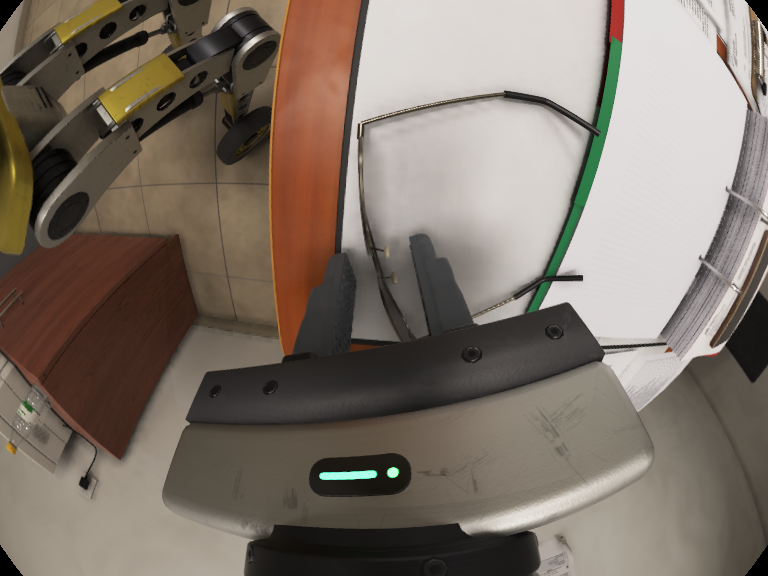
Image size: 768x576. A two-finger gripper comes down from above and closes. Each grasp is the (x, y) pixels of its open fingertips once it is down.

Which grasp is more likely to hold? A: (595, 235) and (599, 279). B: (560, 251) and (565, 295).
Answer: B

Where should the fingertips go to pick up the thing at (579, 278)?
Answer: [[560, 259], [563, 288]]

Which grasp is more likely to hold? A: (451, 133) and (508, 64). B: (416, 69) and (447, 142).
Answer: B

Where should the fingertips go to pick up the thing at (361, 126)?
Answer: [[446, 78], [458, 125]]

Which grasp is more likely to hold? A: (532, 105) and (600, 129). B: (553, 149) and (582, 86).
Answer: B

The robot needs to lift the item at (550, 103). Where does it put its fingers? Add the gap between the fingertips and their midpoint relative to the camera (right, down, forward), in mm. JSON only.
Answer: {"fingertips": [[559, 136], [578, 98]], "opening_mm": 26, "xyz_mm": [99, -91, 106]}

